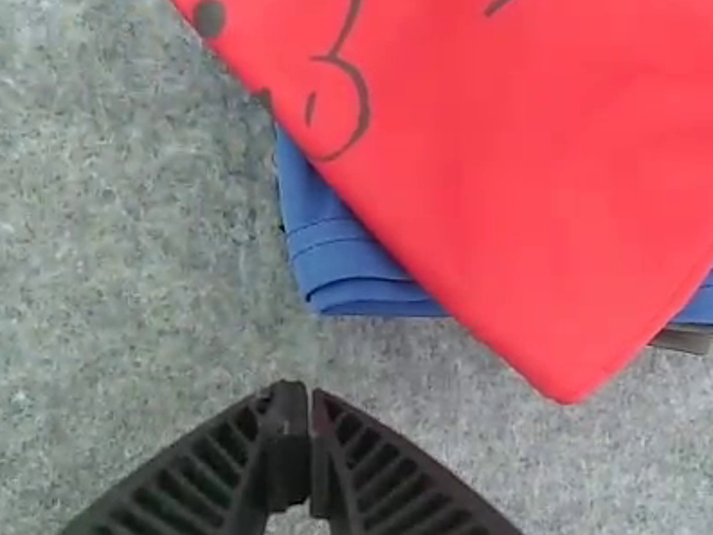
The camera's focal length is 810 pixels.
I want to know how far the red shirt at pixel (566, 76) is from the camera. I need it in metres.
I'd estimate 0.221 metres.

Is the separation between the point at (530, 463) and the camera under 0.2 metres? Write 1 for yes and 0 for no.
0

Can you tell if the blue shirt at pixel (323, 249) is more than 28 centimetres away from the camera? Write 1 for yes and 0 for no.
0

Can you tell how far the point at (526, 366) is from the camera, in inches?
Close to 8.4 inches.

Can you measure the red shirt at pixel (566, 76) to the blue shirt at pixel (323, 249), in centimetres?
Approximately 8.2 centimetres.

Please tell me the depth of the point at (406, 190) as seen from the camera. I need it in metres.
I'd say 0.204 metres.

